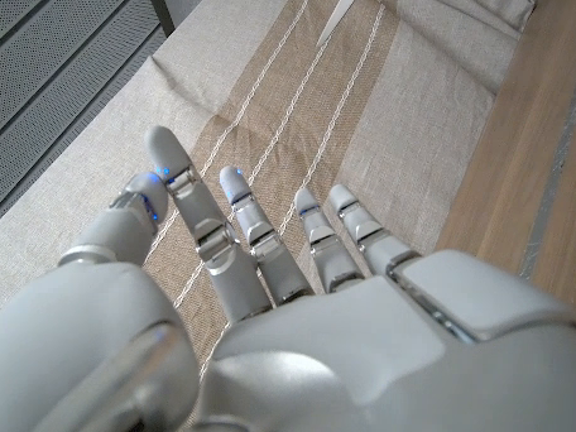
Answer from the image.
How far is pixel (13, 172) from where the picture was taken?
1: 114 centimeters
2: 60 centimeters
3: 217 centimeters

1

How far back from the lens is pixel (390, 68)?
1: 74 centimeters
2: 42 centimeters
3: 129 centimeters

1

What's the z-distance of pixel (298, 167) from the camera?
1: 33 centimeters
2: 63 centimeters

2

does pixel (176, 282) exceed 80 centimeters in distance from the camera
1: Yes
2: No

2

what is distance of pixel (526, 109) to the camera
1: 35 centimeters
2: 50 centimeters

2

